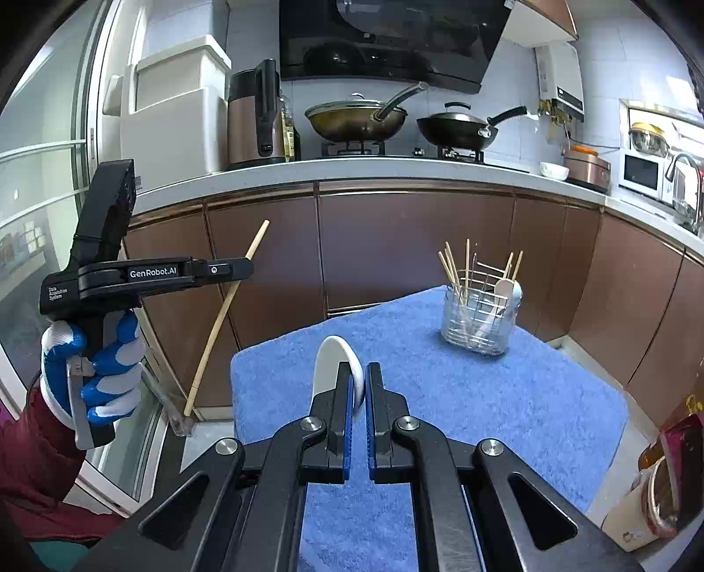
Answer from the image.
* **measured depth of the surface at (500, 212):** 67.0 cm
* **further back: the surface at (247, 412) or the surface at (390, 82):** the surface at (390, 82)
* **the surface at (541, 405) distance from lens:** 35.4 cm
